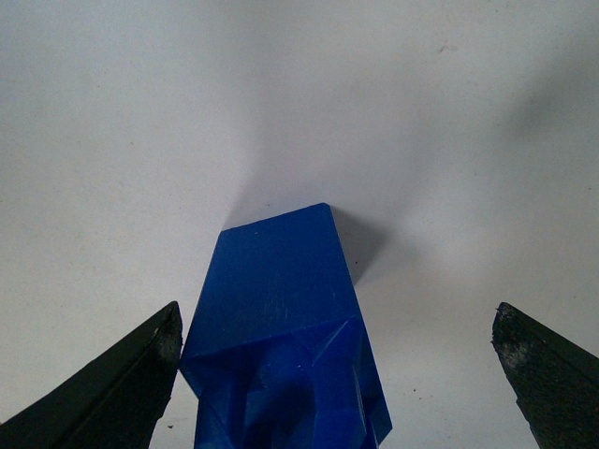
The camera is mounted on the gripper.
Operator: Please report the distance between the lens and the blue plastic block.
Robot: 9 centimetres
